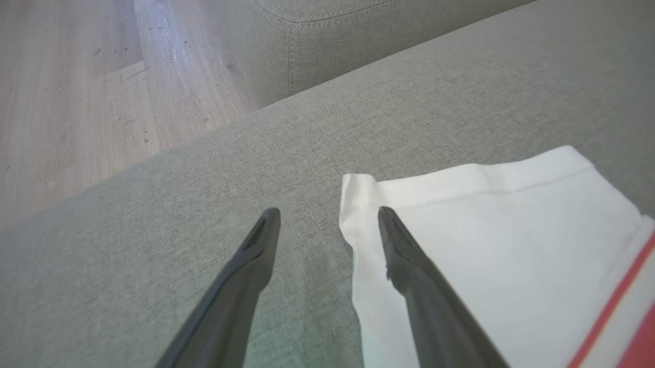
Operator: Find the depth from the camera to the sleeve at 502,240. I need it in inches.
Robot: 4.5 in
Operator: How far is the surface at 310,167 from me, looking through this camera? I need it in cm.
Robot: 15.0 cm
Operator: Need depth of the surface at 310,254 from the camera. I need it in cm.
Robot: 12.4 cm
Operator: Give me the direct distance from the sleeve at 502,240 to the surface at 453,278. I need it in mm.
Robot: 31 mm
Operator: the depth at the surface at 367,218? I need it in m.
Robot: 0.129 m
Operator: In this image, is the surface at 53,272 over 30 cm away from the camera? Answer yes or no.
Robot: no
